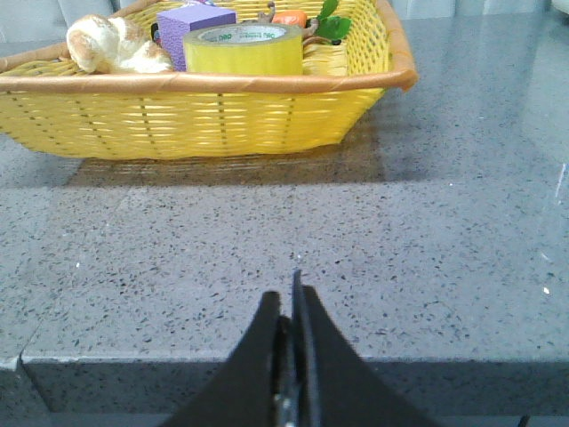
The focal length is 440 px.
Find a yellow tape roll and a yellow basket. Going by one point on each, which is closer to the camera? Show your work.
Yellow tape roll: pixel (244, 49), depth ≈ 36.0 cm
Yellow basket: pixel (205, 116), depth ≈ 26.2 cm
Comparison: 26.2 < 36.0
Closer to the camera: yellow basket
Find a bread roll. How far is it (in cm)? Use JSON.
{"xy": [108, 46], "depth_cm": 39.1}
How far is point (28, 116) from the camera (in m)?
0.272
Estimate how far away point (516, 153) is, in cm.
30.2
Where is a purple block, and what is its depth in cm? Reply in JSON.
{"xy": [185, 27], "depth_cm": 43.0}
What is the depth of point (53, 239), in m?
0.252
